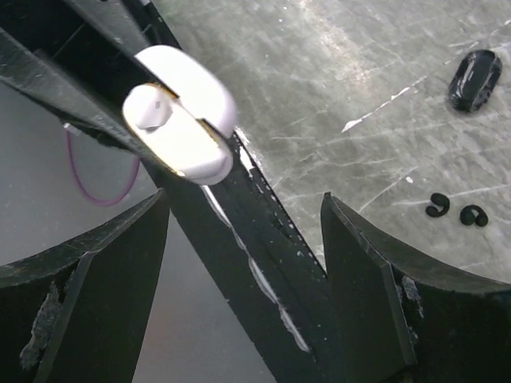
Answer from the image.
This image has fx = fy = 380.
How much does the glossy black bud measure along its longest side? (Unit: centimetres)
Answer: About 6.7 centimetres
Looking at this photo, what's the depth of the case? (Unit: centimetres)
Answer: About 15.3 centimetres
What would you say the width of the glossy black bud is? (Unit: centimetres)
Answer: About 4.0 centimetres
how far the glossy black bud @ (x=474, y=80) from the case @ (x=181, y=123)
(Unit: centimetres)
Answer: About 34.6 centimetres
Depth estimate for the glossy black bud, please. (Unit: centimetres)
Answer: About 38.3 centimetres
